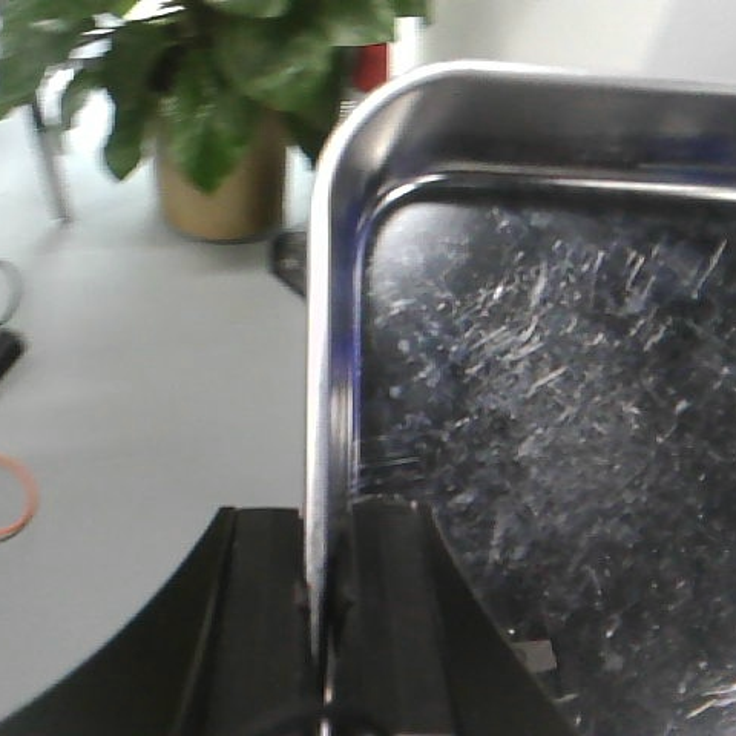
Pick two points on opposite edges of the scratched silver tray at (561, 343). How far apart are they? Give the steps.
Real span ≈ 14.2 cm
Endpoints: (561, 74), (561, 703)
Apparent span = 703 - 74 = 629 px
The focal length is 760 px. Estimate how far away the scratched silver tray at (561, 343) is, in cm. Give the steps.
Distance = focal length × real span / apparent span = 760 × 14.2 / 629 = 17.2 cm
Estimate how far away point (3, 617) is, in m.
1.088
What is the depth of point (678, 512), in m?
0.165
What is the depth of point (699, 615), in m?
0.176
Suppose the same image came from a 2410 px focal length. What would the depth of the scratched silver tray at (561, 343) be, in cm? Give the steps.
Distance = focal length × real span / apparent span = 2410 × 14.2 / 629 = 54.4 cm
